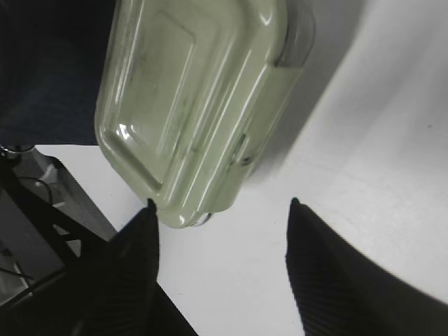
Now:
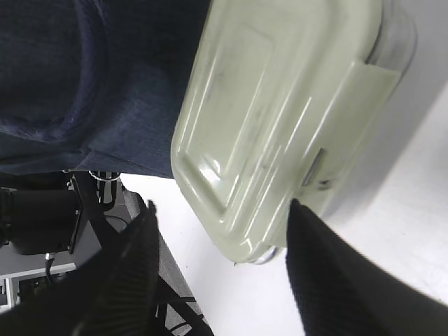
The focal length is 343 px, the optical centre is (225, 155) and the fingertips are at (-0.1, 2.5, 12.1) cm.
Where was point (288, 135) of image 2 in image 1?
[214, 124]
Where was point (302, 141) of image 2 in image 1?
[226, 129]
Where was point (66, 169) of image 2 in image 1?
out of view
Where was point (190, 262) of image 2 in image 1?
[121, 218]
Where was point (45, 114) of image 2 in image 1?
out of view
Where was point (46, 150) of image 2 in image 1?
out of view
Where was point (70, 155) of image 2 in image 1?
out of view
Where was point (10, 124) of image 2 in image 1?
out of view
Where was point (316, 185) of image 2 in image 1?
[240, 162]
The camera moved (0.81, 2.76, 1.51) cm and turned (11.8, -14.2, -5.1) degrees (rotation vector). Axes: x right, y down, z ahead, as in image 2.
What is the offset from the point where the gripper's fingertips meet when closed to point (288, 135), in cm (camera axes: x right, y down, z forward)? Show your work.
Match in image 1: (214, 124)
Lens distortion: small
With the camera's turn undone = (214, 124) rotated by (-11.8, 14.2, 5.1) degrees = (300, 198)
Disparity in y = 198 - 135 = 63 px
Pixels from centre = 198 - 155 = 43 px
Depth = (focal length × move down - pixels from centre × move ahead) / disparity = (343 × 2.76 - 43 × 1.51) / 63 = (946.68 - 64.93) / 63 = 881.75 / 63 = 14.0 cm
Right of the camera = (x - centre x) × depth / focal length = (288 - 225) × 14.0 / 343 = 2.6 cm
Down from the camera = (y - centre y) × depth / focal length = (135 - 155) × 14.0 / 343 = -0.8 cm
From the fingertips = (right, down, depth) - fingertips = (2.6, -0.8, 14.0) - (-0.1, 2.5, 12.1) = (2.7, -3.3, 1.9) cm
Between the fingers? no
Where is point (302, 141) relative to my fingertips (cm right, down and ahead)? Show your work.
Match in image 1: (226, 129)
Lens distortion: small
With the camera's turn undone = (226, 129) rotated by (-11.8, 14.2, 5.1) degrees = (313, 205)
Disparity in y = 205 - 141 = 64 px
Pixels from centre = 205 - 155 = 50 px
Depth = (focal length × move down - pixels from centre × move ahead) / disparity = (343 × 2.76 - 50 × 1.51) / 64 = (946.68 - 75.5) / 64 = 871.18 / 64 = 13.6 cm
Right of the camera = (x - centre x) × depth / focal length = (302 - 225) × 13.6 / 343 = 3.1 cm
Down from the camera = (y - centre y) × depth / focal length = (141 - 155) × 13.6 / 343 = -0.6 cm
From the fingertips = (right, down, depth) - fingertips = (3.1, -0.6, 13.6) - (-0.1, 2.5, 12.1) = (3.2, -3.1, 1.5) cm
Between the fingers? no
